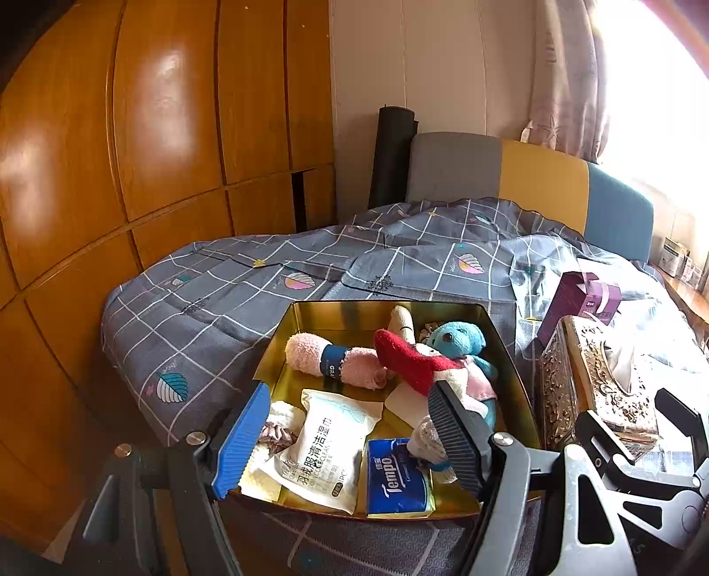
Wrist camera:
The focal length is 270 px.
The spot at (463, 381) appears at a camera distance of 0.24 metres.
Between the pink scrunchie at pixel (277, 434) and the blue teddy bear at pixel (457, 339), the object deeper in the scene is the blue teddy bear.
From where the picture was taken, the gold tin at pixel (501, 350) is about 0.28 metres away.
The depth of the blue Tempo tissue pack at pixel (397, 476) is 0.19 metres.
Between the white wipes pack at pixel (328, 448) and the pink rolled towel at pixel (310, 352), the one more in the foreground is the white wipes pack.
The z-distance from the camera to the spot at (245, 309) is 0.46 metres.
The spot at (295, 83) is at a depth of 0.91 metres.
